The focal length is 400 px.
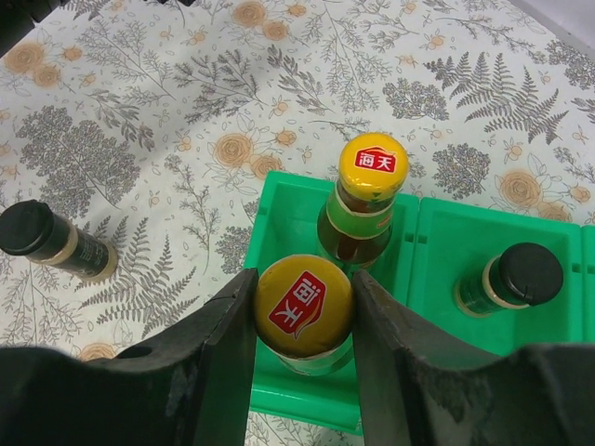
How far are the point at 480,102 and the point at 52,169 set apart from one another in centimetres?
45.2

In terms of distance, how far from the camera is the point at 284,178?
313mm

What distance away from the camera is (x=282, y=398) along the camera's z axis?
294 millimetres

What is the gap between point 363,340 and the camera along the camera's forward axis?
106 mm

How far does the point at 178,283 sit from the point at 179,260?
0.022m

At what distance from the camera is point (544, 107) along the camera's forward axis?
1.367ft

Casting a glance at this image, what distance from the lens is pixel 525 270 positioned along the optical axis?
0.253 metres

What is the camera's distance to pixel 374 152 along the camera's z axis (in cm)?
19.1

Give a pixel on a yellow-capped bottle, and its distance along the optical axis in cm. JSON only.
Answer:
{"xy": [304, 307], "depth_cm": 12.3}

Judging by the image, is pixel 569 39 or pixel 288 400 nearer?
pixel 288 400

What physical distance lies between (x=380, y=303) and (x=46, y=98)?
48.1 cm

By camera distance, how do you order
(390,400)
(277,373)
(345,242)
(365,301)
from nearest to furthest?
1. (390,400)
2. (365,301)
3. (345,242)
4. (277,373)

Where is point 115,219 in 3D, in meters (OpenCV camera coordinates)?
(-0.177, -0.003, 0.395)

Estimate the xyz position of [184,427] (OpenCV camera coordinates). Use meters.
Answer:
(-0.017, 0.031, 0.060)

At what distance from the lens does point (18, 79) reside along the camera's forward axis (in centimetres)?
45.8

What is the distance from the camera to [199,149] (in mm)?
417

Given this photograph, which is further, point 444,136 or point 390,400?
point 444,136
